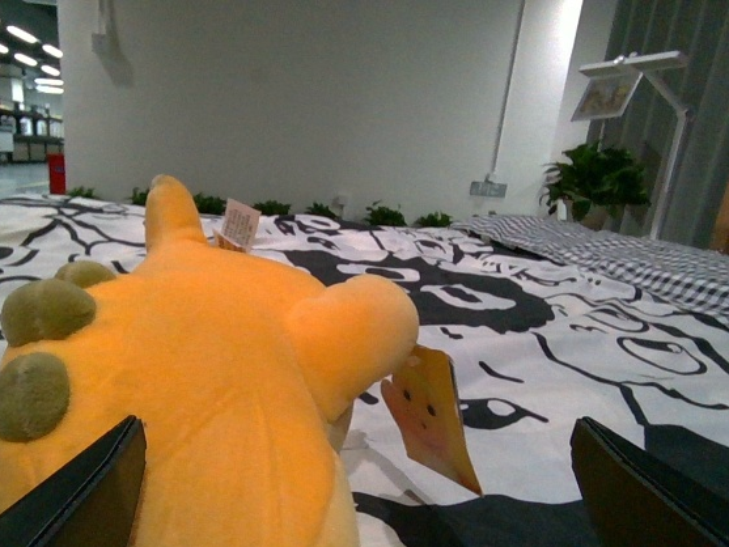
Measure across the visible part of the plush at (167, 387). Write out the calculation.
Physical span ≈ 10.6 cm
Edges: (39, 281), (359, 545)
Span in pixels = √((359 - 39)² + (545 - 281)²) = 415 px
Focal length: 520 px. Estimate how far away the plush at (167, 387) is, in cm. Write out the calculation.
Distance = focal length · physical span / span in pixels = 520 · 10.6 / 415 = 13.3 cm
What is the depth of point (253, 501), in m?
0.116
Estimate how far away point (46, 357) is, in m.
0.117
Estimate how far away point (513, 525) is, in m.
0.241
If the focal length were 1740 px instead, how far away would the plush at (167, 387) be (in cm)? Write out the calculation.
Distance = focal length · physical span / span in pixels = 1740 · 10.6 / 415 = 44.4 cm
